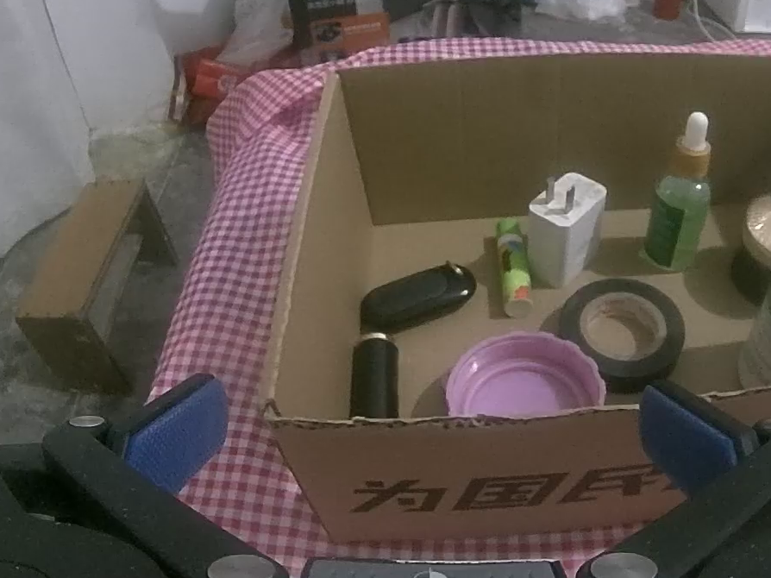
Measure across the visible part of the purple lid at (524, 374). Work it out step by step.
Actual size ≈ 7.3 cm
Endpoints: (448, 374), (600, 374)
Size in pixels = 600 − 448 = 152 px
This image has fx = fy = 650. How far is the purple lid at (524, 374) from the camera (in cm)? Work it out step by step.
Depth = focal length × actual size / size in pixels = 650 × 7.3 / 152 = 31.2 cm
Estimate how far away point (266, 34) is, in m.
1.365
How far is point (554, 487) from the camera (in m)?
0.223
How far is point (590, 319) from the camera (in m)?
0.338
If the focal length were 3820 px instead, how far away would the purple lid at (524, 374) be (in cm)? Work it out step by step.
Depth = focal length × actual size / size in pixels = 3820 × 7.3 / 152 = 183.5 cm
